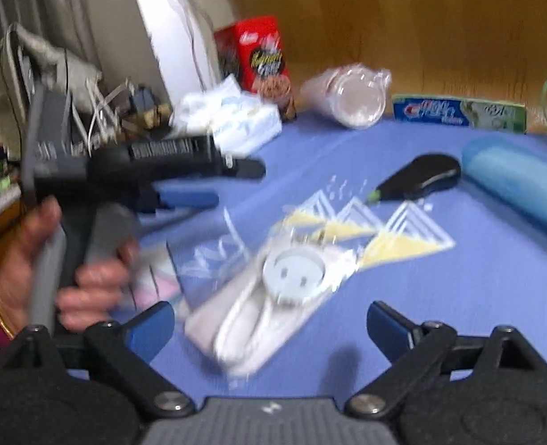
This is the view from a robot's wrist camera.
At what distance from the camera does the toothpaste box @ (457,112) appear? I'd say 39.0 centimetres.
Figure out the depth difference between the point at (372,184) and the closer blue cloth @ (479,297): About 14.0 centimetres further away.
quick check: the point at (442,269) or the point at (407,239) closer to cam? I'd say the point at (442,269).
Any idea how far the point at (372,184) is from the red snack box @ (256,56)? Approximately 32.1 centimetres.
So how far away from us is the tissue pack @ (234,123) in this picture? About 42.5 centimetres.
